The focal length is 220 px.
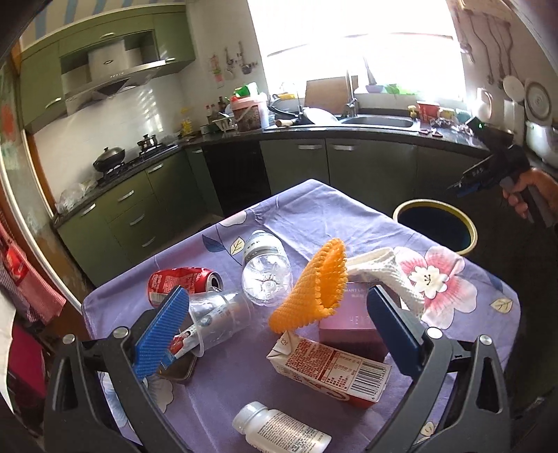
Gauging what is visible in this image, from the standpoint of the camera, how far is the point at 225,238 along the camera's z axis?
1.418 ft

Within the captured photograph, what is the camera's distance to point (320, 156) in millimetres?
934

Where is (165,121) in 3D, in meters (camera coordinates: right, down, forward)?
(-1.178, -1.124, 1.836)

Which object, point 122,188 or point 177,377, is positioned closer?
point 177,377

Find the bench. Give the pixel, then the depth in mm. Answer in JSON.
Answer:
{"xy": [314, 216], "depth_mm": 446}

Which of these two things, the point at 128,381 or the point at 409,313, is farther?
the point at 409,313

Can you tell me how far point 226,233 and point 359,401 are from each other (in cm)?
37.9

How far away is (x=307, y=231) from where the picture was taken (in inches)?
16.19

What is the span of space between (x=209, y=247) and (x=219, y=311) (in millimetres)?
226

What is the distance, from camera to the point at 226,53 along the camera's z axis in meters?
1.415

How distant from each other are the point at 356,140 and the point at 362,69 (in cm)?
70.3

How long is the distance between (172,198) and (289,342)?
1.764 metres

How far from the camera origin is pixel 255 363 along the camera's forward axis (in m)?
0.216

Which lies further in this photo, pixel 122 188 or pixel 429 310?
pixel 122 188

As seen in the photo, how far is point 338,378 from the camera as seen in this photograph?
0.143 m

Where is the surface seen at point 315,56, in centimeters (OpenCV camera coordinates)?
(27.7, -123.2, 115.5)

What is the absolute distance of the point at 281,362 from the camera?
0.555 ft

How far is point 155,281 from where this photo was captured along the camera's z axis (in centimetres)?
27.8
